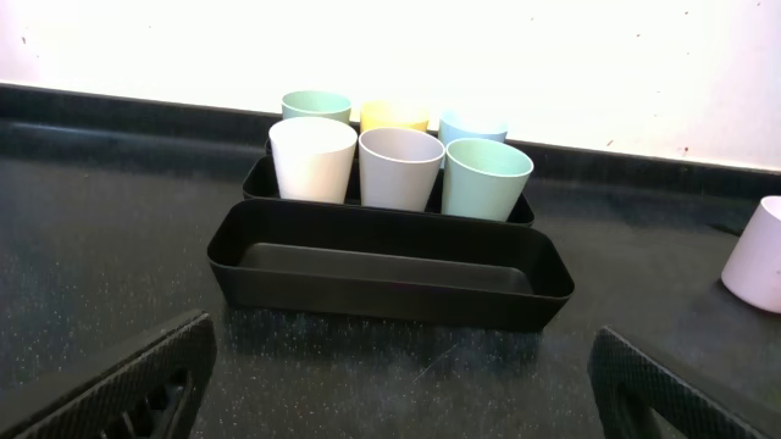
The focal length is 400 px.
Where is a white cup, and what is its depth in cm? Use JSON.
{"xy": [313, 140], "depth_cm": 36.7}
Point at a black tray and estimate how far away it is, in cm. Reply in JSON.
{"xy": [308, 256], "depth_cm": 33.7}
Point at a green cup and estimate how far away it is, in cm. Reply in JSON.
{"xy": [481, 177], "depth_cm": 32.2}
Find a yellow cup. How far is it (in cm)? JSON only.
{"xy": [403, 110], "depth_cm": 43.4}
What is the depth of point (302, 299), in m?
0.281
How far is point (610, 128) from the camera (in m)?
0.490
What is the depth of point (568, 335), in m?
0.298
